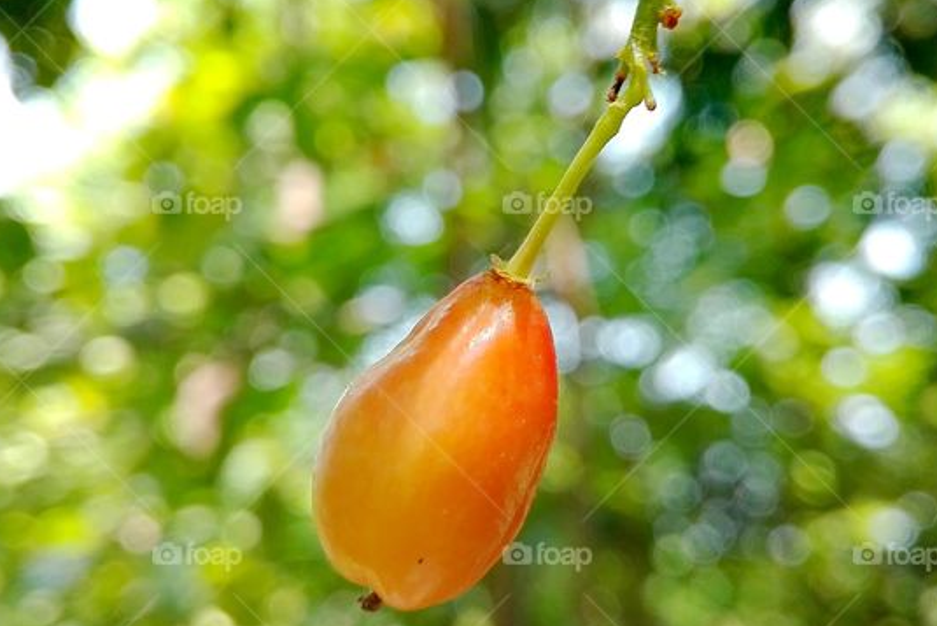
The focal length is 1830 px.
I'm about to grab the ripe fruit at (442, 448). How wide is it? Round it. approximately 0.01 metres
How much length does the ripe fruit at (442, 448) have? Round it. approximately 0.02 metres
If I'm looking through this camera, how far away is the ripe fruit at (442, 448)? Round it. approximately 0.09 metres
